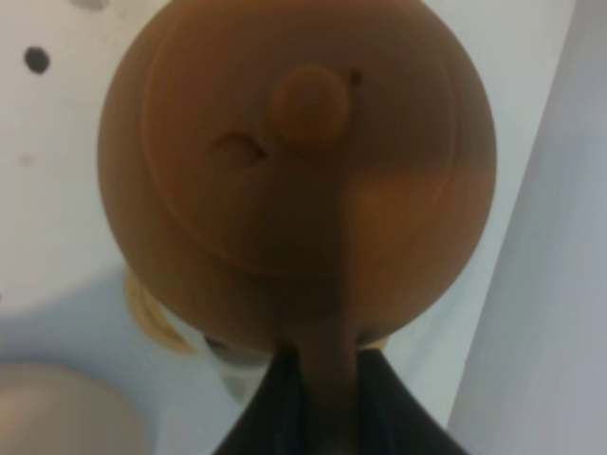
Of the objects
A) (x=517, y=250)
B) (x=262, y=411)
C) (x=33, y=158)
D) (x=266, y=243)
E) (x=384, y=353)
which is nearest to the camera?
(x=262, y=411)

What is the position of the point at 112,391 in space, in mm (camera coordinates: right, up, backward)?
(-74, -62, -223)

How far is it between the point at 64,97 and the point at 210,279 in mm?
105

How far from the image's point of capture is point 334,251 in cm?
11.2

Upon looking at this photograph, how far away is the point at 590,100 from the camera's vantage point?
13.59 inches

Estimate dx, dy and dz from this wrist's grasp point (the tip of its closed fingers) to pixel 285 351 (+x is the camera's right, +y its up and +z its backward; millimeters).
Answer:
(-6, 6, 8)

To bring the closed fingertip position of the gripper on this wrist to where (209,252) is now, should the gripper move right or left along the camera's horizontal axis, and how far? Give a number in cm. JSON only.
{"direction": "left", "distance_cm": 2.1}

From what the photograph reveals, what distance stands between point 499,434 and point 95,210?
324 millimetres

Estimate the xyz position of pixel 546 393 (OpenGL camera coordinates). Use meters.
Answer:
(0.161, -0.110, -0.390)

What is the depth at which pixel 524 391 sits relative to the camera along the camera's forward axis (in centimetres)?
39.4

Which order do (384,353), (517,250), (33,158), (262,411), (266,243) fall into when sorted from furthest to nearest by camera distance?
(517,250), (384,353), (33,158), (266,243), (262,411)

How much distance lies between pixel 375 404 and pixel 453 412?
0.306 metres

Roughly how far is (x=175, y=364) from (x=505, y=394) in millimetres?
250

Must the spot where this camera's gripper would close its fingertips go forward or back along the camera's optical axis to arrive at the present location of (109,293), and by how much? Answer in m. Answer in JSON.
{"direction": "forward", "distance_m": 0.094}

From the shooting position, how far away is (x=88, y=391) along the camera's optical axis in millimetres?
217

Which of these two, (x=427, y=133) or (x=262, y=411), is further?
(x=427, y=133)

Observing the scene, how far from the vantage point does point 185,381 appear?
0.807 ft

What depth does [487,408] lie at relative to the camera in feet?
1.281

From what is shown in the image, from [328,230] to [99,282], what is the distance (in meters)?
0.128

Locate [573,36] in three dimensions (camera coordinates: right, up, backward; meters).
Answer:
(0.148, 0.107, -0.323)

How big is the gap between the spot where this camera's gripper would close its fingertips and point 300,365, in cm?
1.9

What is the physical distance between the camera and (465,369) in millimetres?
365

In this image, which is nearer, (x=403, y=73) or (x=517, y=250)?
(x=403, y=73)

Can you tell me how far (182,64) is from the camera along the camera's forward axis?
114 millimetres

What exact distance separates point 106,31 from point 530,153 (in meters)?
0.242

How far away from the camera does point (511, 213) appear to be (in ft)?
1.169
